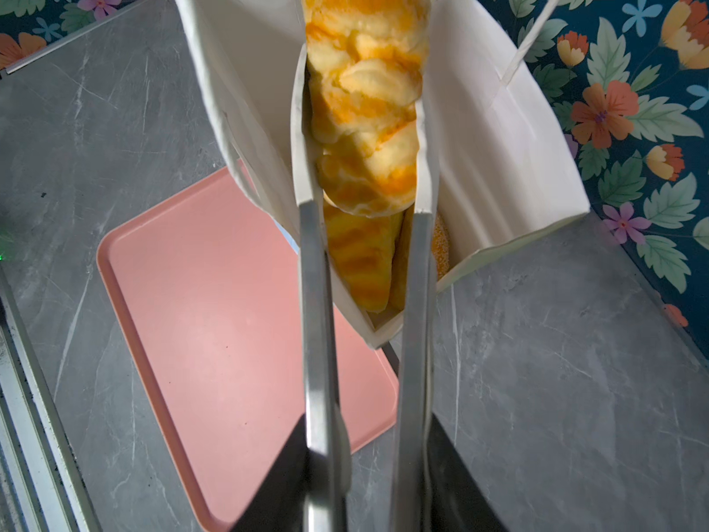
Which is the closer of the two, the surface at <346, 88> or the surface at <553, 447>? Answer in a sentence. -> The surface at <346, 88> is closer.
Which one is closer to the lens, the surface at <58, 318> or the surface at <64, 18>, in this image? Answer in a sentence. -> That's the surface at <58, 318>.
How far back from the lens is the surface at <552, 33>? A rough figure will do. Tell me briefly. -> 34 centimetres from the camera.
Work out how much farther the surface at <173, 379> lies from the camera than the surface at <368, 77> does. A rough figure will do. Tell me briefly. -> 27 centimetres.
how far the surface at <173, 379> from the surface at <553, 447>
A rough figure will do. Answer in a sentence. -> I'd say 47 centimetres.
